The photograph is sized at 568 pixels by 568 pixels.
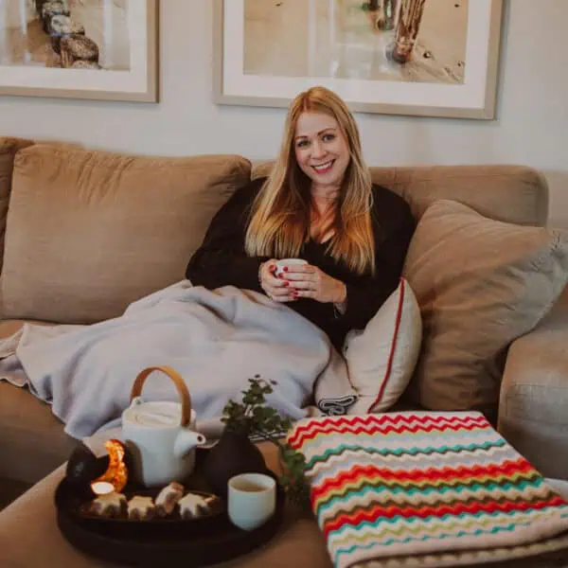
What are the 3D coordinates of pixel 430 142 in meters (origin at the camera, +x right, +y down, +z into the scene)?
(0.45, -0.44, 2.48)

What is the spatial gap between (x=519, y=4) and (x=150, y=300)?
52.8 inches

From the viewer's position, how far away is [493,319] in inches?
70.8

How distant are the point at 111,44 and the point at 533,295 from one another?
1683 millimetres

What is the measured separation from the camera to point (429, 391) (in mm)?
1856

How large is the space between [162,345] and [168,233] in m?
0.53

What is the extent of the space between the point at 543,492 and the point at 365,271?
2.72 feet

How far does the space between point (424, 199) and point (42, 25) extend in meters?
1.49

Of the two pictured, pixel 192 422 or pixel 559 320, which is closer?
pixel 192 422

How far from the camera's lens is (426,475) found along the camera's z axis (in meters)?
1.38

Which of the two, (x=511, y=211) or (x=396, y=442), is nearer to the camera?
(x=396, y=442)

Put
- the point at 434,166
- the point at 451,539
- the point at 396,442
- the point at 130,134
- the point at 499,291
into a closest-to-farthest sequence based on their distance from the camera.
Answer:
the point at 451,539 < the point at 396,442 < the point at 499,291 < the point at 434,166 < the point at 130,134

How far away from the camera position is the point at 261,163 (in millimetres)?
2523

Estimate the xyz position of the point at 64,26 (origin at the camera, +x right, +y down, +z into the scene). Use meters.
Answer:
(-0.75, -0.88, 2.74)

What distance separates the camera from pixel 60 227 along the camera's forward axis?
2.42m

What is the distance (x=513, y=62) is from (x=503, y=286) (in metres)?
0.87

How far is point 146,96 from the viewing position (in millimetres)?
2701

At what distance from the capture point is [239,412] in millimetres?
1379

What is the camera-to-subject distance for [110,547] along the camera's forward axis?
1205mm

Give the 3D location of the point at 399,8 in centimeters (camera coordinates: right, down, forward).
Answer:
(35, -82, 240)

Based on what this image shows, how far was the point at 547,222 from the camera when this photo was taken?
2.41 m

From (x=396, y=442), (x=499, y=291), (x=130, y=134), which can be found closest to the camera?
(x=396, y=442)

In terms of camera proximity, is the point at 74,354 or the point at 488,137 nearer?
the point at 74,354
